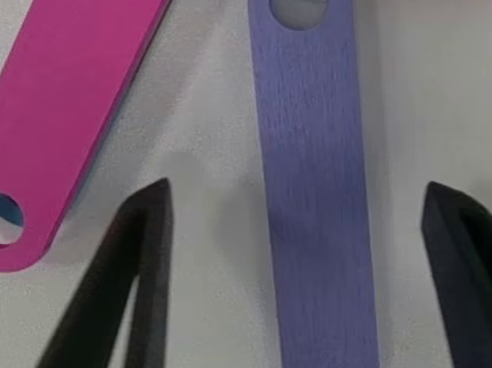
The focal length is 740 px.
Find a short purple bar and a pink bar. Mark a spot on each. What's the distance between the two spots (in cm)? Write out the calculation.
Short purple bar: pixel (315, 201), depth: about 13.0 cm
Pink bar: pixel (87, 40), depth: about 12.3 cm
Difference across the image: about 4.7 cm
Depth difference = 13.0 - 12.3 = 0.7 cm
Total distance = sqrt(difference across the image^2 + depth difference^2) = sqrt(4.7^2 + 0.7^2) = 4.8 cm
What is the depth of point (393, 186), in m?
0.136
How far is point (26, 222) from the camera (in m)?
0.128
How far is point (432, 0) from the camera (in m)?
0.131
